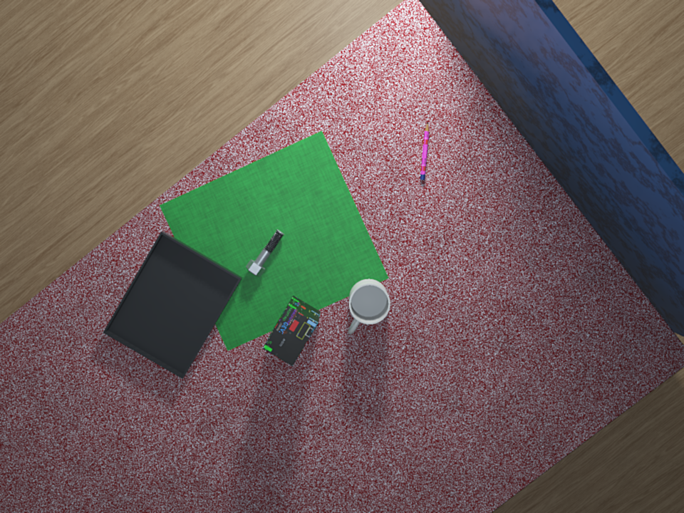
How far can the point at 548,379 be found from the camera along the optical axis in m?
1.923

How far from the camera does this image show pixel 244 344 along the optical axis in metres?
1.921

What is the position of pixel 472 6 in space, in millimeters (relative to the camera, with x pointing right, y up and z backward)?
(236, 452, -1699)

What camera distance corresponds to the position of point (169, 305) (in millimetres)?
1913

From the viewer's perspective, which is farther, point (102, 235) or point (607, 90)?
point (102, 235)

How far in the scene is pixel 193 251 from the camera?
1.882 metres

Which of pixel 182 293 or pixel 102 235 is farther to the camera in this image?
pixel 102 235

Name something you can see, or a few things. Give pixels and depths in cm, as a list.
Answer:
- bolt [264,255]: 188.1 cm
- tray [172,304]: 191.3 cm

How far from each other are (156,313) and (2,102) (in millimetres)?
972

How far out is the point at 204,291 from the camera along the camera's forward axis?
1910mm

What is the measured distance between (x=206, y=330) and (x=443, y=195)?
0.551m

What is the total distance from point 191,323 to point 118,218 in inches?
29.27

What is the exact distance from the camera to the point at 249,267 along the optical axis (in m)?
1.879

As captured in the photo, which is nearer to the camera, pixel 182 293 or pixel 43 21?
pixel 182 293

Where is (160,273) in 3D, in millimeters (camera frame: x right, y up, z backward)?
(-367, -35, -1908)

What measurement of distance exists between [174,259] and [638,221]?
0.903 metres

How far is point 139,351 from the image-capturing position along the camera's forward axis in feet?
6.232

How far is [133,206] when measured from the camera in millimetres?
2550
